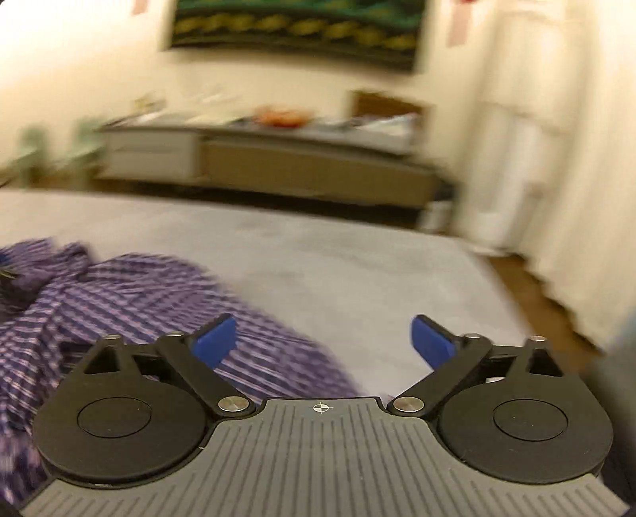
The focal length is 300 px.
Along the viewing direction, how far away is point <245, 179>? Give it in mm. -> Approx. 1395 millimetres
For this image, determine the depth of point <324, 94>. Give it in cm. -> Approx. 146.3 centimetres
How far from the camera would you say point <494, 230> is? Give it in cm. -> Approx. 139.8 centimetres
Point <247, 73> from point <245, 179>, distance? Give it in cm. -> Approx. 64.3 centimetres
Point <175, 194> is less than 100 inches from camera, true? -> Yes
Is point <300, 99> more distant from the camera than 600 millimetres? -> Yes
